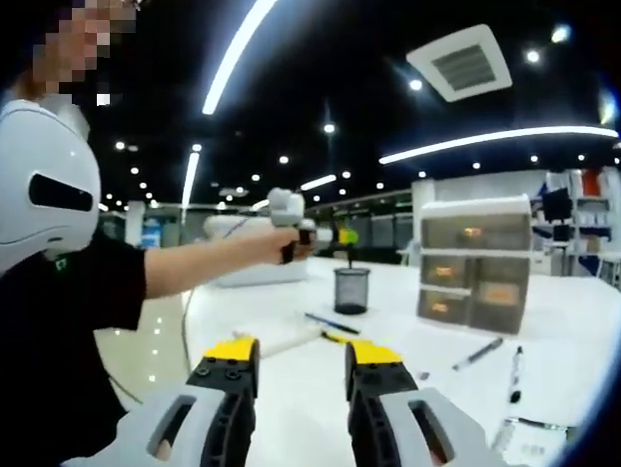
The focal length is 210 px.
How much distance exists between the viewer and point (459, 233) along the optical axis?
0.307m

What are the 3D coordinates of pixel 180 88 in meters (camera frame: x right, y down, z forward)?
(-1.614, -1.856, 1.821)

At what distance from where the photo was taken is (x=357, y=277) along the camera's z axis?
1.441ft

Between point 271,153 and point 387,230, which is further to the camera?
point 387,230

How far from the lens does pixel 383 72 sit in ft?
6.044

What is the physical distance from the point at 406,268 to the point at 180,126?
3.684 metres

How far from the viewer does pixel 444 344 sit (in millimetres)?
252

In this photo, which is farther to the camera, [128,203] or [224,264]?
[128,203]

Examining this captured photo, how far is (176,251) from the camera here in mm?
308

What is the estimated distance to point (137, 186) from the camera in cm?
458.5

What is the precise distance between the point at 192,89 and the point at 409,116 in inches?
121.81

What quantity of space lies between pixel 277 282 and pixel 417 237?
16.813 ft

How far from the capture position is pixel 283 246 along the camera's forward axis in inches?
16.27

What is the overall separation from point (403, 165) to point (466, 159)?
159.0 cm

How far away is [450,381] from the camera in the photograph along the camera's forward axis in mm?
155

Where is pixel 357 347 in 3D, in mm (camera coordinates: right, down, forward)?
(24, 57, 94)

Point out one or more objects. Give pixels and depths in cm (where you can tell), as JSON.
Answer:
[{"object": "black mesh pen cup", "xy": [351, 290]}, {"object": "yellow pen", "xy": [336, 339], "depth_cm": 31.3}, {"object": "white cylinder", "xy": [282, 343], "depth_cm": 28.1}, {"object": "white desk", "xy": [551, 325]}]

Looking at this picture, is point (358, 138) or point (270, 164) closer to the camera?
point (358, 138)
